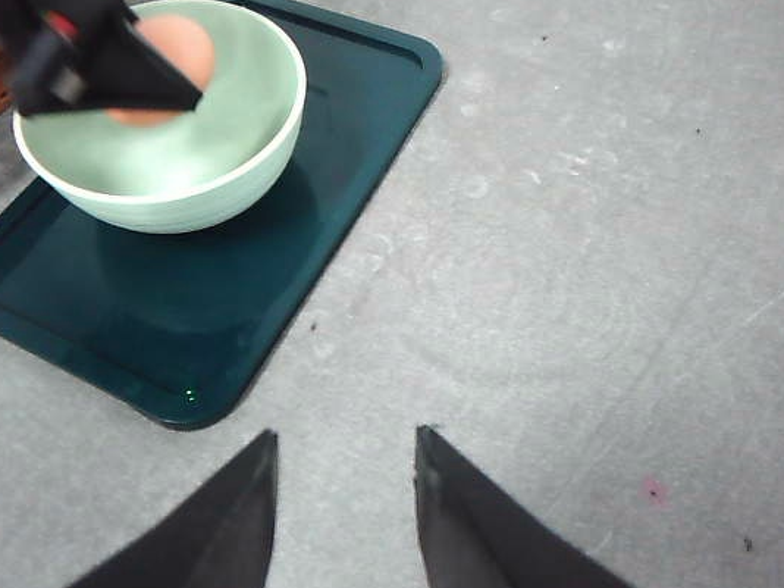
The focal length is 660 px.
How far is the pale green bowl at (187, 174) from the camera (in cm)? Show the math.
Actual size ≈ 12.9 cm
Opposite edges: (80, 207), (279, 30)
Size in pixels = √((279 - 80)² + (207 - 30)²) = 266 px
Distance from the camera = focal length × actual size / size in pixels = 660 × 12.9 / 266 = 32.0 cm
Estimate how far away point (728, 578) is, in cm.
25.0
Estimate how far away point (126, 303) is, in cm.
31.7
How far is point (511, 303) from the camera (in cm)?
31.3
